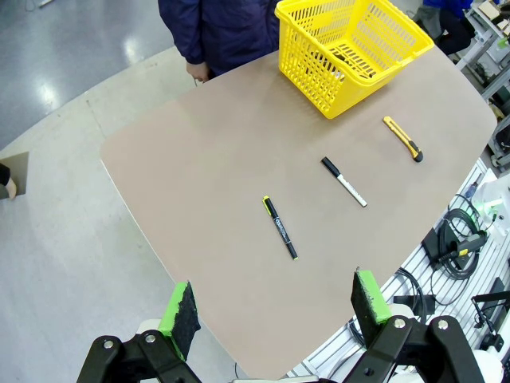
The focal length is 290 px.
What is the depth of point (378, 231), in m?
0.575
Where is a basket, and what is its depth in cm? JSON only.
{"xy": [355, 45], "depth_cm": 73.8}
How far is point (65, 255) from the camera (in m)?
1.251
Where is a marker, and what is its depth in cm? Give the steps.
Pixel: (344, 182)
Edge pixels: (323, 158), (366, 206)
Span in the image = √((366 − 323)² + (206 − 158)²) = 64 px
True span ≈ 13.9 cm
Depth = focal length × true span ÷ span in the image = 290 × 13.9 ÷ 64 = 63.0 cm
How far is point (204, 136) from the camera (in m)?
0.589
